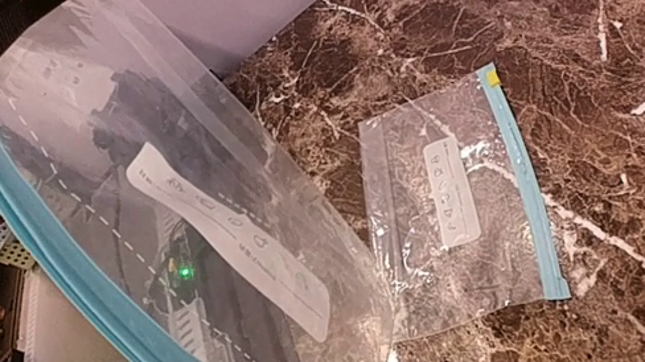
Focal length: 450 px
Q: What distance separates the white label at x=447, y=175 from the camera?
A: Approx. 0.322 m.
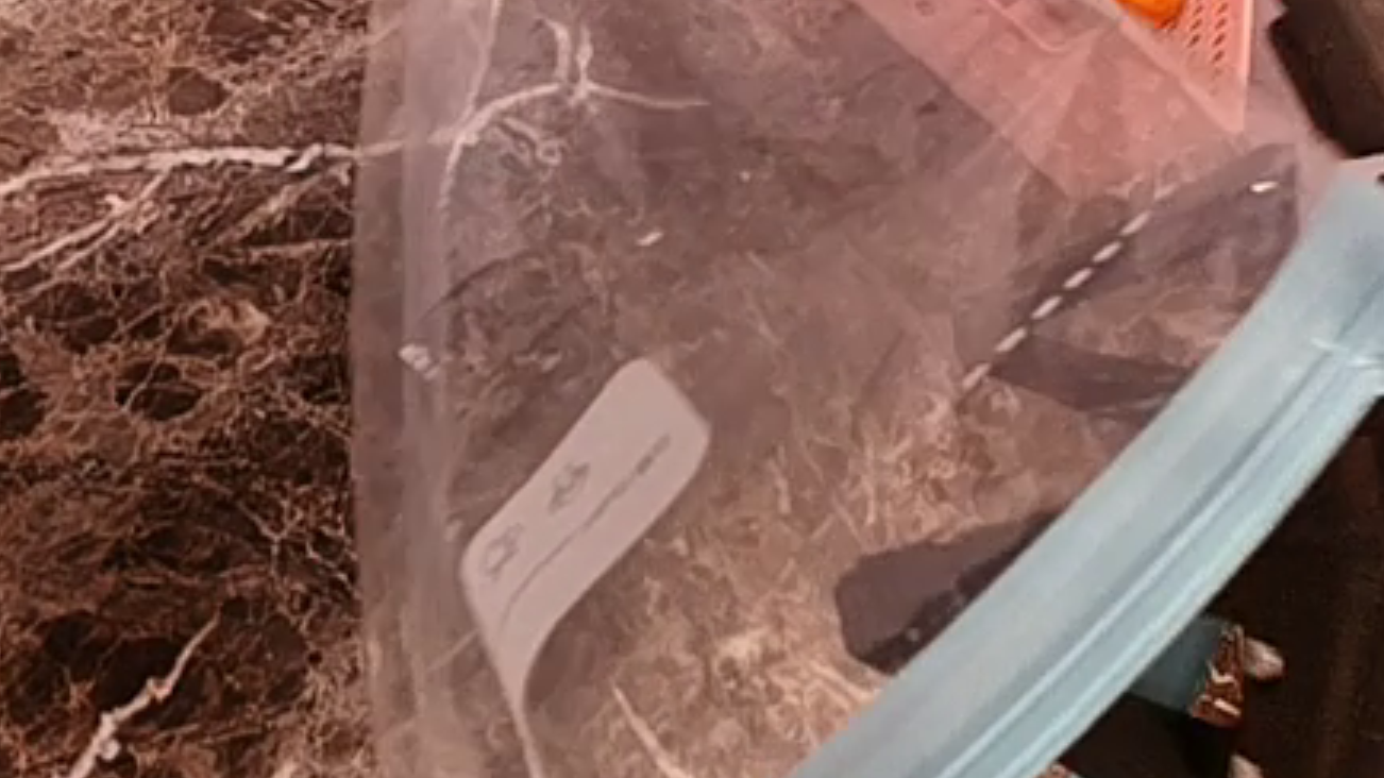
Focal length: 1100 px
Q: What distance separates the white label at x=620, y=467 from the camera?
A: Approx. 0.282 m.
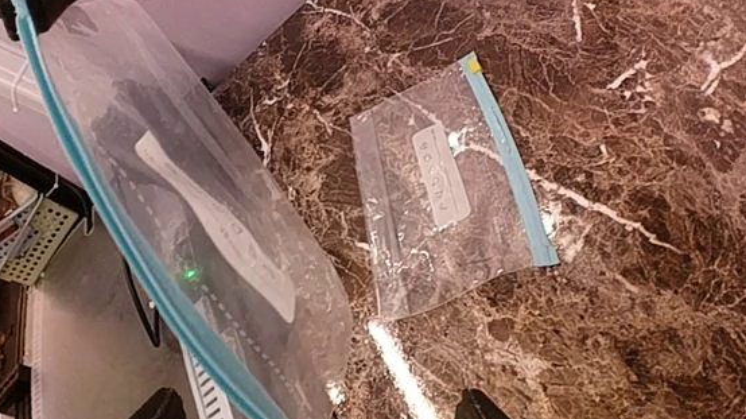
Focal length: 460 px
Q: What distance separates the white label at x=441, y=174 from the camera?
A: Approx. 0.340 m.
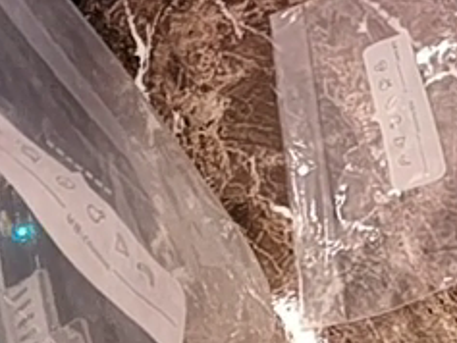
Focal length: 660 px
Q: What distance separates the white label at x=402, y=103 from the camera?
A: Approx. 0.326 m.
